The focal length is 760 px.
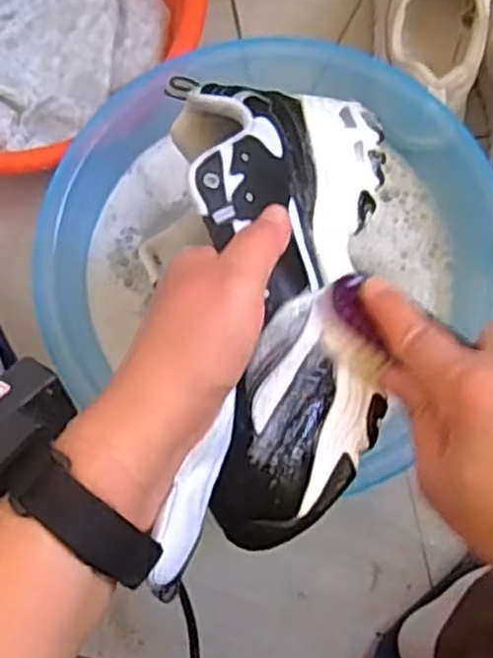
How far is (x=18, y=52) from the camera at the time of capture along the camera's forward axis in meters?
0.69

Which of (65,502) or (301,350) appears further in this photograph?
(301,350)

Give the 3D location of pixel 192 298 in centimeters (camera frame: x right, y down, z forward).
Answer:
(-2.3, -1.3, 32.6)

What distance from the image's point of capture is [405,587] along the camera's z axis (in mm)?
673

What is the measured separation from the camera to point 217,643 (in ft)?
2.21

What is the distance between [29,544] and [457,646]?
40.0 cm

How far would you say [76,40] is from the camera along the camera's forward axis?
27.63 inches

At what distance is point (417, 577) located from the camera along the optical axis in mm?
674

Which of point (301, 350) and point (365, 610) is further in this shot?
point (365, 610)

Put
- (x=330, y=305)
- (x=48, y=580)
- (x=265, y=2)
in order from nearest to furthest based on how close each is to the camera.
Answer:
(x=48, y=580) → (x=330, y=305) → (x=265, y=2)

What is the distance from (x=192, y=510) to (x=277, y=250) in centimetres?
12.2

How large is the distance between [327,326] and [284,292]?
1.04 inches

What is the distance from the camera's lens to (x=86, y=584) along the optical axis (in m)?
0.30

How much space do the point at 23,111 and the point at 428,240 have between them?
382 mm

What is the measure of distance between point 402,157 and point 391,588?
0.38 m

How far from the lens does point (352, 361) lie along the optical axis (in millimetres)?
362

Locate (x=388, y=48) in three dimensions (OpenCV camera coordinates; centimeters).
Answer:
(12.7, -25.1, 67.9)

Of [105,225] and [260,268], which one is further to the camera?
[105,225]

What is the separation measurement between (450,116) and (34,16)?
38.6 centimetres

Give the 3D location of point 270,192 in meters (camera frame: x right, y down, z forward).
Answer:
(0.012, -0.069, 0.386)

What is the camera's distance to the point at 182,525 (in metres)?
0.33

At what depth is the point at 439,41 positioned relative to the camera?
71.5 centimetres

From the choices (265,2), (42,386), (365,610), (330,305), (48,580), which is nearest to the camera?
(48,580)
